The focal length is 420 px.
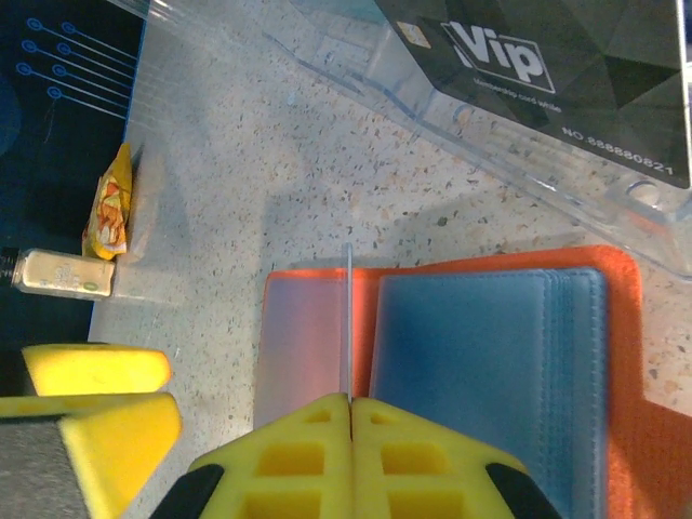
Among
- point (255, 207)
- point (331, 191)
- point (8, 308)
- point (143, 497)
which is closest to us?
point (331, 191)

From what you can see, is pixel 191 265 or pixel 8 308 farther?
pixel 8 308

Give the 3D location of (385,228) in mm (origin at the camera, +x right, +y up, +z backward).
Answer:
(14, 13, -157)

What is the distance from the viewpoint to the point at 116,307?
1.499ft

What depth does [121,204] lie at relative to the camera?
1.548 ft

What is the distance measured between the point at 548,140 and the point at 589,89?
1.32 inches

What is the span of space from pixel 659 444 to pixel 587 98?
0.070 metres

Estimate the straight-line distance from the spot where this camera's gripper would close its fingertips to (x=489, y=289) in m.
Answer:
0.043

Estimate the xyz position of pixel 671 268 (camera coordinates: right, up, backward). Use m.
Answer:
(0.068, -0.001, -0.088)

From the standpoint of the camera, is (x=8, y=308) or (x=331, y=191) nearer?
(x=331, y=191)

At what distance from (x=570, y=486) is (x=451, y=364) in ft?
0.112

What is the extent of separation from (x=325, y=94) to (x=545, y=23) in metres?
0.145

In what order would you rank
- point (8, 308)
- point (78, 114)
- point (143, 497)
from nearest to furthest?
point (143, 497), point (8, 308), point (78, 114)

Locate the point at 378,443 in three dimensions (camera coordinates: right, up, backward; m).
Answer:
(0.005, -0.030, -0.070)

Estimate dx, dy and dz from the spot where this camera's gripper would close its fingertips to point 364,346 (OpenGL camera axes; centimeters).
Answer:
(0.4, 0.8, -4.3)

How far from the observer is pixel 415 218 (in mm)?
146

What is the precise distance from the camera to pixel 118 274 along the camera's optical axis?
0.476 meters

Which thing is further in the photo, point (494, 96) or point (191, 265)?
point (191, 265)

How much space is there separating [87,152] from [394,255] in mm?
666

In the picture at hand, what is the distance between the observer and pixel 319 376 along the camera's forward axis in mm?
152

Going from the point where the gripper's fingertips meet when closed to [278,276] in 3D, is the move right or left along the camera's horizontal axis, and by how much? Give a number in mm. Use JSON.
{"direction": "left", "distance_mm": 32}

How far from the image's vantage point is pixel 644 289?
9.1 cm

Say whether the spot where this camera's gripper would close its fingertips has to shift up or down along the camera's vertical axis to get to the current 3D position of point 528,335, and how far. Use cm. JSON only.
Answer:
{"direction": "up", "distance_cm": 2.0}

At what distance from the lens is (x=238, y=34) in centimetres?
31.9

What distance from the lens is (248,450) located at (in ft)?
0.225

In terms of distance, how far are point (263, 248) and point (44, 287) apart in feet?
1.150

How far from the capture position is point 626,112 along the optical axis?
79 millimetres
